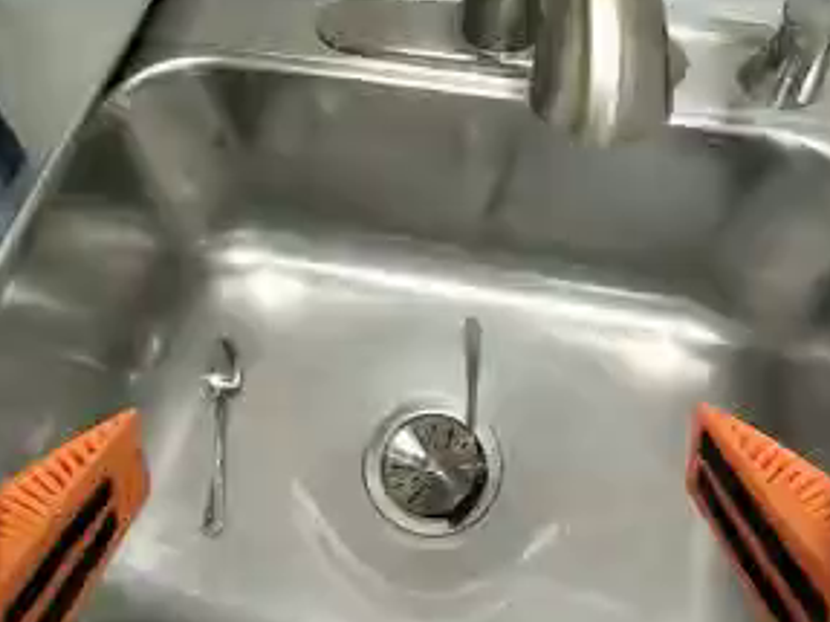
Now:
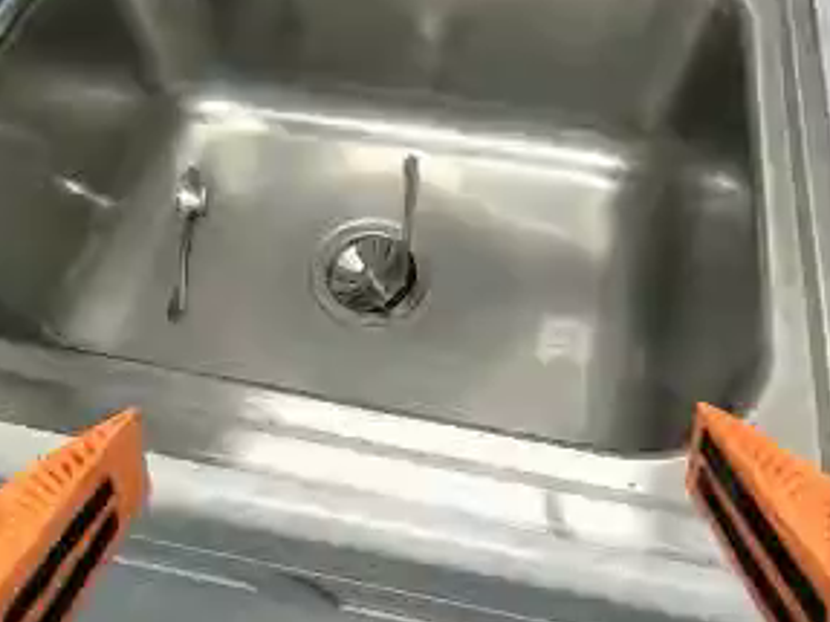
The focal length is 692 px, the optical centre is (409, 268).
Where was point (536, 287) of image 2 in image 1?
[630, 492]
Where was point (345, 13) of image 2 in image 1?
[404, 172]
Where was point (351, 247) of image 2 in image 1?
[408, 430]
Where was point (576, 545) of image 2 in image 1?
out of view
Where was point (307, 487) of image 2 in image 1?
out of view
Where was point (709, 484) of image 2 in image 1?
on the gripper
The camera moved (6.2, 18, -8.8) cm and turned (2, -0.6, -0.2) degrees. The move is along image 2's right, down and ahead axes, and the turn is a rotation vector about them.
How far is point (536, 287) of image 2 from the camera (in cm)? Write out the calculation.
Match in image 1: (630, 492)
Lens distortion: small
Corrected for the turn = (630, 492) rotated by (-2, 0.6, 0.2) degrees = (640, 521)
Parallax in y = 521 - 287 = 234 px
Pixels from centre = 521 - 268 = 253 px
Depth = (focal length × move down - pixels from centre × move ahead) / parallax = (692 × 18 - 253 × (-8.8)) / 234 = (12456 - (-2226.4)) / 234 = 14682.4 / 234 = 62.7 cm
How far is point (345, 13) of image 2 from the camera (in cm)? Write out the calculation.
Match in image 1: (404, 172)
Lens distortion: small
Corrected for the turn = (404, 172) rotated by (-2, 0.6, 0.2) degrees = (412, 197)
Parallax in y = 197 - 13 = 184 px
Pixels from centre = 197 - 268 = -71 px
Depth = (focal length × move down - pixels from centre × move ahead) / parallax = (692 × 18 - (-71) × (-8.8)) / 184 = (12456 - 624.8) / 184 = 11831.2 / 184 = 64.3 cm
